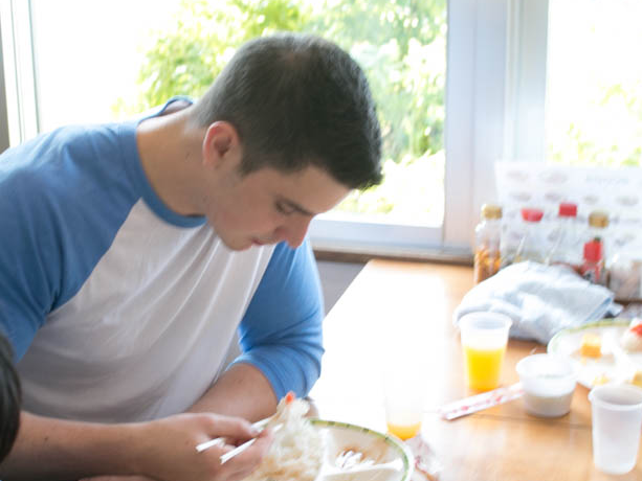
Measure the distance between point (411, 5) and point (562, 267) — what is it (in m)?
0.79

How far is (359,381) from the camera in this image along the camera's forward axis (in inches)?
64.5

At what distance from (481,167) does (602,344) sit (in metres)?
0.73

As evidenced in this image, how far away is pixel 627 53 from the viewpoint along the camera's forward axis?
2.29 meters

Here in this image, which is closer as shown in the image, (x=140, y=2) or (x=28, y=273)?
(x=28, y=273)

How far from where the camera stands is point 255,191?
54.4 inches

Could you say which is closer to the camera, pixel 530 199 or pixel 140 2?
pixel 530 199

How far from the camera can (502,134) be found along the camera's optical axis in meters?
2.38

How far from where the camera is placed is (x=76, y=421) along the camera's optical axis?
1.35 meters

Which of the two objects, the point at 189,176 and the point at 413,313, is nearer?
the point at 189,176

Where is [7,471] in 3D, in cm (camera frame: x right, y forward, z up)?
(-43, 131, -32)

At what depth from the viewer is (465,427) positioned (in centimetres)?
147

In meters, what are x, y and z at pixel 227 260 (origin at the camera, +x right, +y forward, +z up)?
(-0.15, 1.58, -0.03)

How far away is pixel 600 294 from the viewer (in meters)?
1.95

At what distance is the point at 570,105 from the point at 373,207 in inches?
22.5

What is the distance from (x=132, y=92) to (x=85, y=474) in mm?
1608

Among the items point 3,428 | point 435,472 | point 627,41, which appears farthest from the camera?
point 627,41

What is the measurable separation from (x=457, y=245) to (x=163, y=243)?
1171 mm

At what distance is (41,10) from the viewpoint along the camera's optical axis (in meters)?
2.73

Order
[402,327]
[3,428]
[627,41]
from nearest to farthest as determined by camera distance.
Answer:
[3,428] < [402,327] < [627,41]

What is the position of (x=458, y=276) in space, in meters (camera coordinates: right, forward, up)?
(0.33, 2.31, -0.09)

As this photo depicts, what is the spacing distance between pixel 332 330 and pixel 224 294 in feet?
1.20

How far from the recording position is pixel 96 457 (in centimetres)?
127
